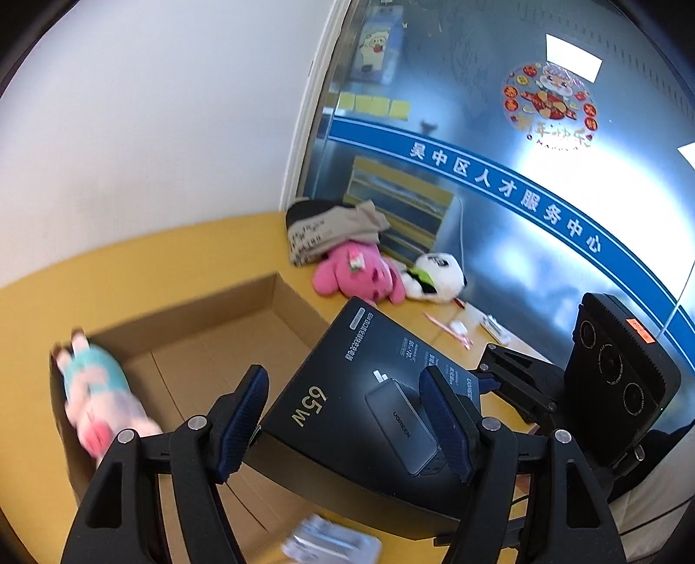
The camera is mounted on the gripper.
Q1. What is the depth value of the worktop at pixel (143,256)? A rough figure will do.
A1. 57 cm

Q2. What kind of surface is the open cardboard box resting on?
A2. It is resting on a yellow tabletop.

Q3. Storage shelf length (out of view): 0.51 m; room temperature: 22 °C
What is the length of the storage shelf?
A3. The storage shelf is 0.51 m long.

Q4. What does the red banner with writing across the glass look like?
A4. The banner across the glass is actually blue, with white Chinese characters on it.

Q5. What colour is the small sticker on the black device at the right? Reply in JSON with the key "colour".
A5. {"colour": "orange"}

